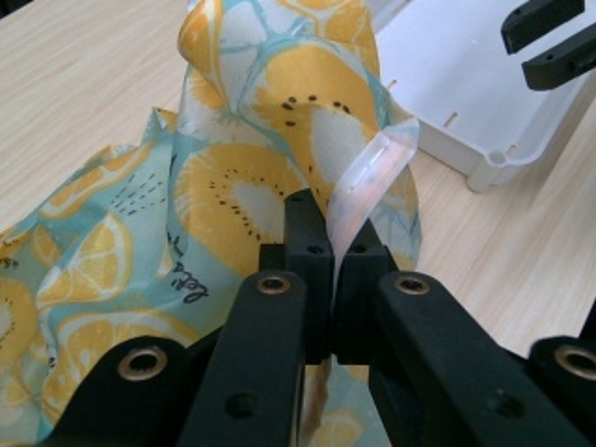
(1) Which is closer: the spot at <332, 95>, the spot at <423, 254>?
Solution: spot at <332, 95>
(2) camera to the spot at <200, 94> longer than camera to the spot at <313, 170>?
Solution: yes
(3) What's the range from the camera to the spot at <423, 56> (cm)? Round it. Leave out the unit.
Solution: 40
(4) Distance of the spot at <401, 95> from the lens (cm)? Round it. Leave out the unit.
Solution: 37
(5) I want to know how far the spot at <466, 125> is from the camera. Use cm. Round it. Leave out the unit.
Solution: 36
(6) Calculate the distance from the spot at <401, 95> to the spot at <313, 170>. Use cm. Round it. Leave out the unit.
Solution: 30
